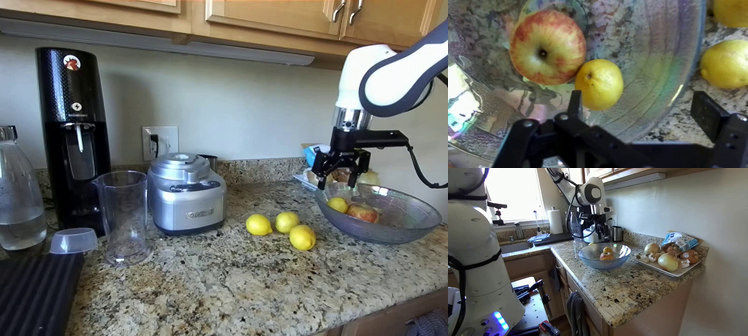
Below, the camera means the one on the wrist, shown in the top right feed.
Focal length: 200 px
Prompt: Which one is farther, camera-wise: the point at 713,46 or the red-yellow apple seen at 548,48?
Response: That's the point at 713,46.

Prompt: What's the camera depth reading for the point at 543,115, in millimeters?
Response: 297 millimeters or so.

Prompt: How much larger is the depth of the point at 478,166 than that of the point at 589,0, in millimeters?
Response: It's 121 millimeters farther away.

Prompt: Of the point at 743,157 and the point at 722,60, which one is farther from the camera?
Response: The point at 722,60 lies farther out.

